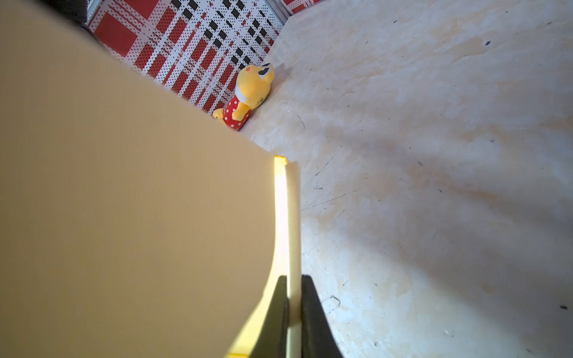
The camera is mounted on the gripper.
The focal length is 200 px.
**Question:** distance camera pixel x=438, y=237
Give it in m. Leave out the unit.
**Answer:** 0.179

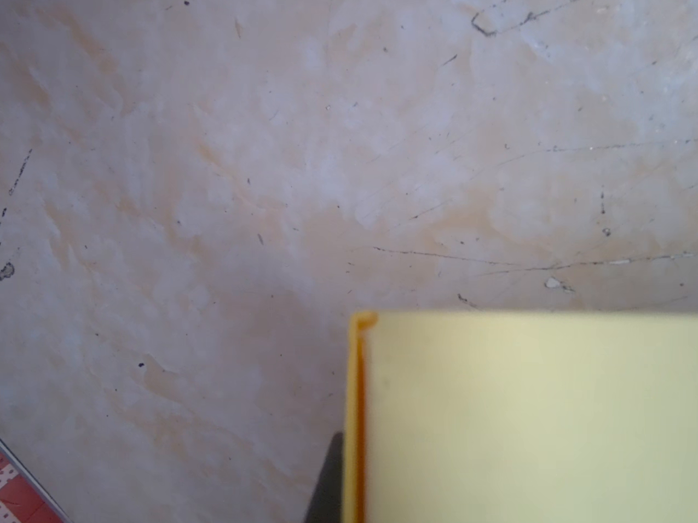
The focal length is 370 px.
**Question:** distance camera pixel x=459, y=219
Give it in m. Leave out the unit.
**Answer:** 0.196

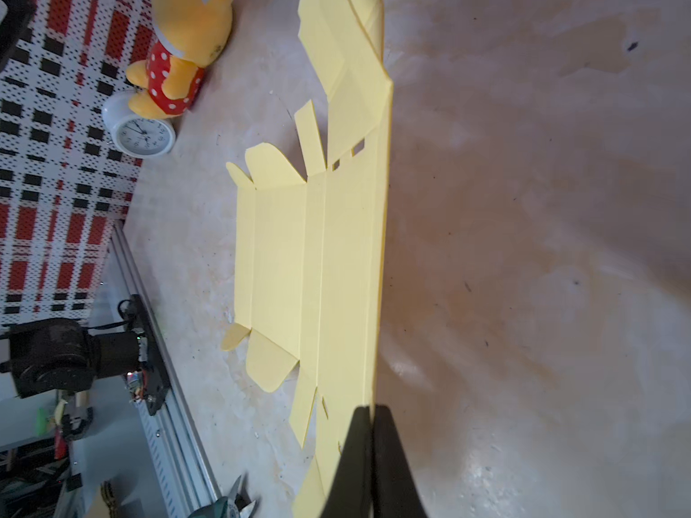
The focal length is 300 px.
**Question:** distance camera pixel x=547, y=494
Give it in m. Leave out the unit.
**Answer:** 0.157

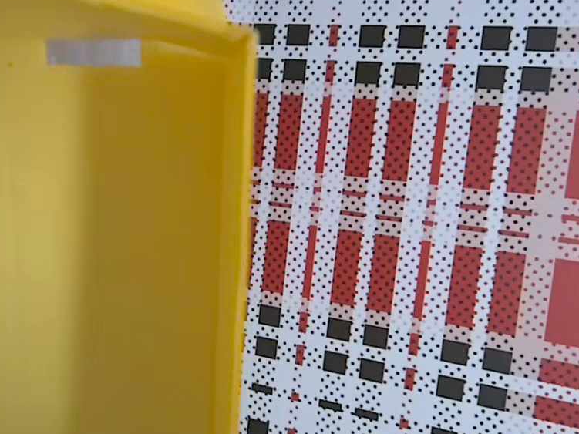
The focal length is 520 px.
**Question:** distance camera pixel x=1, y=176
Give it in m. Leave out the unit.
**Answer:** 0.105

